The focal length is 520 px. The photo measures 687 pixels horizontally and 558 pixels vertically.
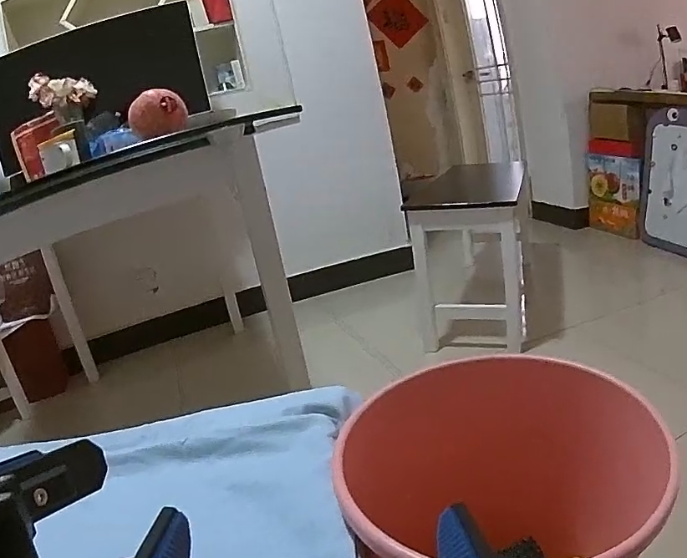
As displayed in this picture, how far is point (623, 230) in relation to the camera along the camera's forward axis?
7.703 feet

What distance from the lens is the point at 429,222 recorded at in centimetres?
137.6

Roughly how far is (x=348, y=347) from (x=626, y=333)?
900mm

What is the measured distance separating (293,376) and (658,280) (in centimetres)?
161.8

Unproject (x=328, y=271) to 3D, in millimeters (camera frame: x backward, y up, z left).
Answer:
(-2154, 34, 64)

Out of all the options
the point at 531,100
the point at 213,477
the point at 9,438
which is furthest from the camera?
the point at 531,100

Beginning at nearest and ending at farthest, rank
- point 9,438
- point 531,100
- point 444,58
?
point 9,438
point 531,100
point 444,58

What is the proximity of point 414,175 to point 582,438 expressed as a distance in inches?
127.57

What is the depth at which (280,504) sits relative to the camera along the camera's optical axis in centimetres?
30.6

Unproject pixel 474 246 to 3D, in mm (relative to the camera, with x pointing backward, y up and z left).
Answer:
(-2390, 165, -615)

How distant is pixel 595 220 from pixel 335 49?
1569 millimetres

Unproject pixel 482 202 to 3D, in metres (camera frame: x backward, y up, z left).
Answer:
(-1.314, 0.209, -0.362)

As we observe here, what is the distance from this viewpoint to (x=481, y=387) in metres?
0.387

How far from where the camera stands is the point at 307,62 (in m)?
1.947

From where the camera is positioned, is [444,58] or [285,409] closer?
[285,409]

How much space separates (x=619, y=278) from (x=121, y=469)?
1.962m

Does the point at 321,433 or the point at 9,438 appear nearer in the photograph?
the point at 321,433

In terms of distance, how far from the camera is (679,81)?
2539mm

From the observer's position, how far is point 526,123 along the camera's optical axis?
271.3 centimetres

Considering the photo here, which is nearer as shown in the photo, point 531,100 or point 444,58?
point 531,100

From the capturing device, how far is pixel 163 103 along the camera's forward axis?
64.5 cm

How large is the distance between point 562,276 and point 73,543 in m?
1.973

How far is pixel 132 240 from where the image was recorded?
1.856m
